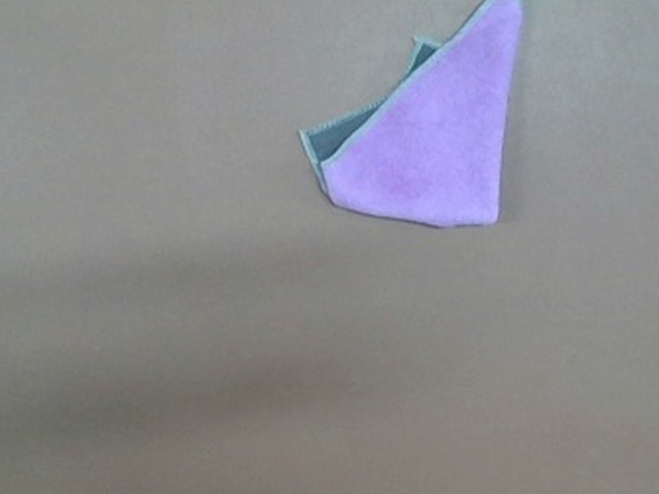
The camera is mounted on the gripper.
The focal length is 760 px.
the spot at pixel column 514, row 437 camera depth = 63 centimeters
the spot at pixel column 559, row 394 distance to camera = 63 centimeters
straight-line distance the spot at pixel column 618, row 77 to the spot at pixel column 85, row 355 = 49 centimeters
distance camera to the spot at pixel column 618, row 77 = 59 centimeters
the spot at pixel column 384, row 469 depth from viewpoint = 64 centimeters
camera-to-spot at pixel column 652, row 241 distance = 60 centimeters
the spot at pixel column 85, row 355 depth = 64 centimeters
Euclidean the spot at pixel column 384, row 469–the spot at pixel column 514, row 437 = 11 centimeters
